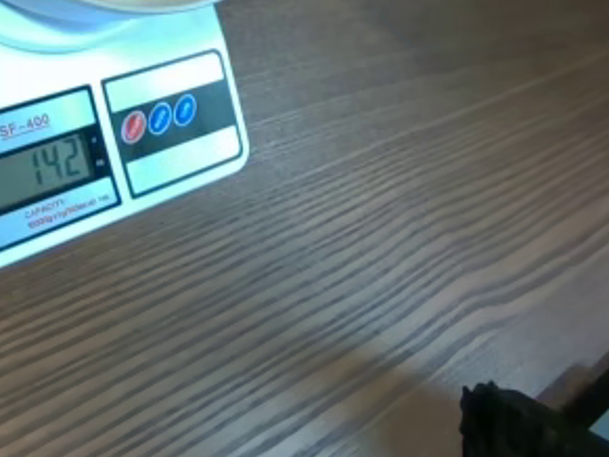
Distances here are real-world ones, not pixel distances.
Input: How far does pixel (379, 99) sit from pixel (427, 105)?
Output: about 1.7 inches
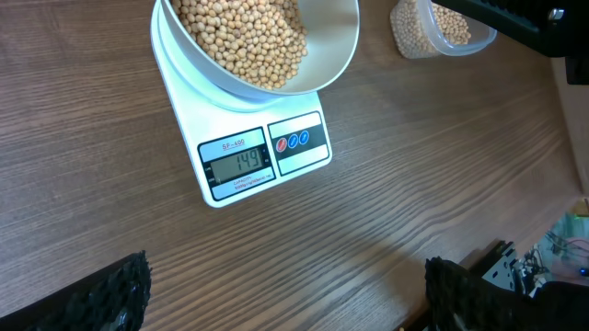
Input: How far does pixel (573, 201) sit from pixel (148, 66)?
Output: about 36.0 inches
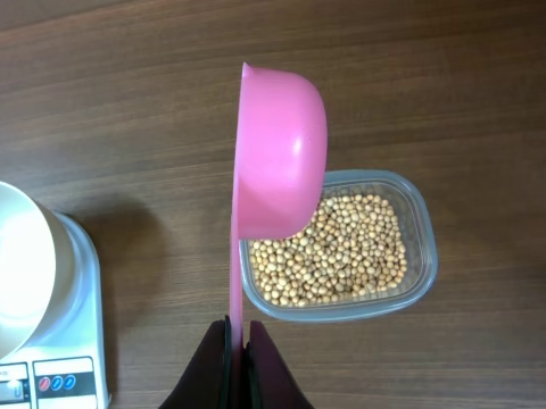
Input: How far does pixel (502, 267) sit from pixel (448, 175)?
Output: about 3.9 inches
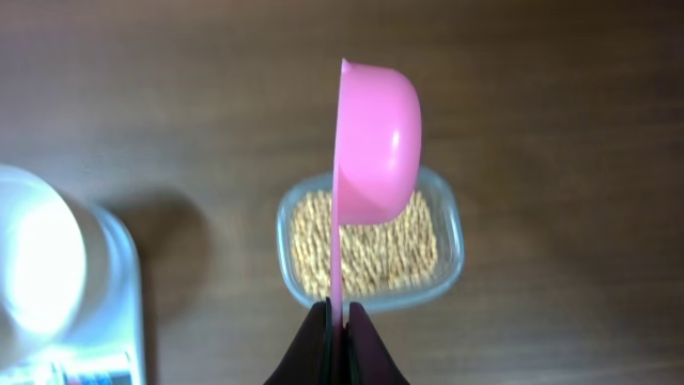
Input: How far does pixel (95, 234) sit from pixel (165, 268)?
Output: about 3.3 inches
